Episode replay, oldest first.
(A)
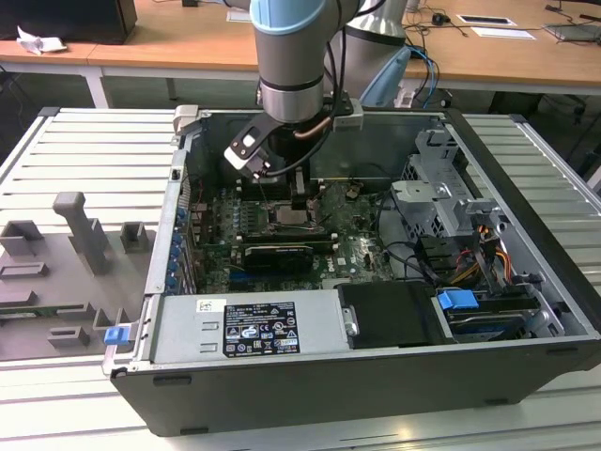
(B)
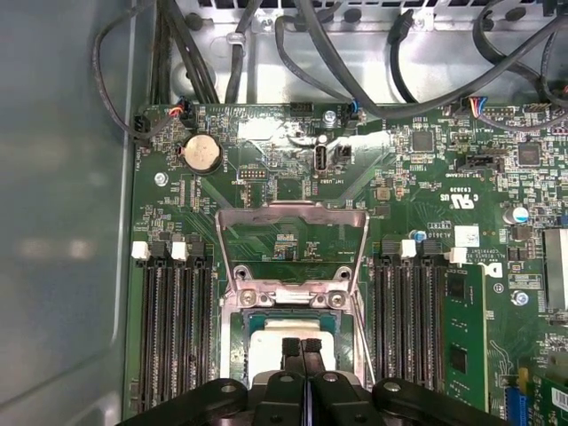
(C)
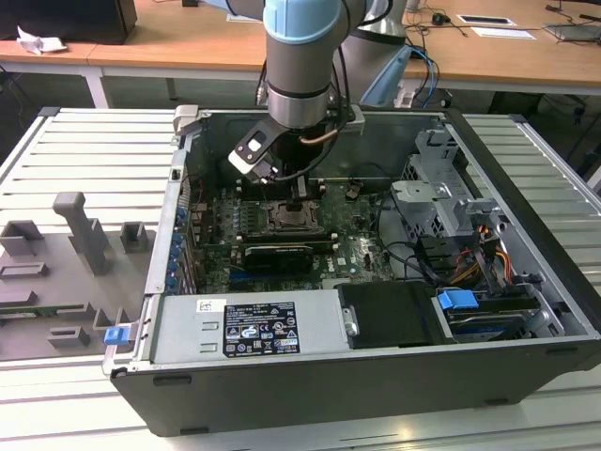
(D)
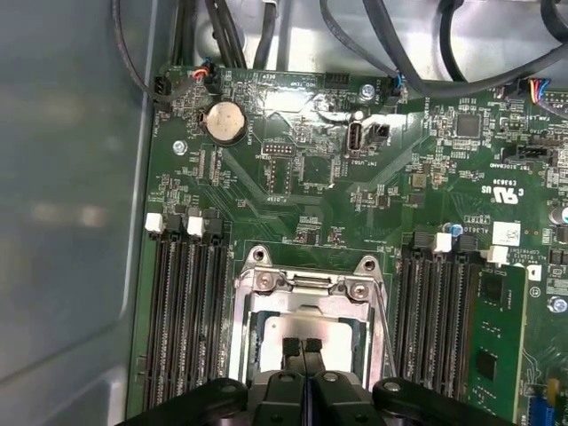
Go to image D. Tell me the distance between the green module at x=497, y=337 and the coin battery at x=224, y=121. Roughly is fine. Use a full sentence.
Going straight from the green module at x=497, y=337 to the coin battery at x=224, y=121 covers 160 mm.
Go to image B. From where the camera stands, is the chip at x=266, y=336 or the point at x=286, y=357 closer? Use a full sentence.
From the camera's viewpoint, the closer of the chip at x=266, y=336 and the point at x=286, y=357 is the point at x=286, y=357.
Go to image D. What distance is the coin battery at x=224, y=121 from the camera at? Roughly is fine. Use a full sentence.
Seen from the camera, the coin battery at x=224, y=121 lies at a depth of 177 mm.
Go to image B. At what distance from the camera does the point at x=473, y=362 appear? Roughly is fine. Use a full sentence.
The distance from the camera to the point at x=473, y=362 is 157 mm.
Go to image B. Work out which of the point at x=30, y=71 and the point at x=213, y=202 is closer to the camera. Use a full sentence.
Measured from the camera, the closer of the point at x=30, y=71 and the point at x=213, y=202 is the point at x=30, y=71.
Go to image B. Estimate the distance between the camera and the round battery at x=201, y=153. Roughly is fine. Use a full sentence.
Seen from the camera, the round battery at x=201, y=153 lies at a depth of 192 mm.
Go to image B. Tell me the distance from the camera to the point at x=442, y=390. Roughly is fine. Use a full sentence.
The estimated depth of the point at x=442, y=390 from the camera is 176 mm.
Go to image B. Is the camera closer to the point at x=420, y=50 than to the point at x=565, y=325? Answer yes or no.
No
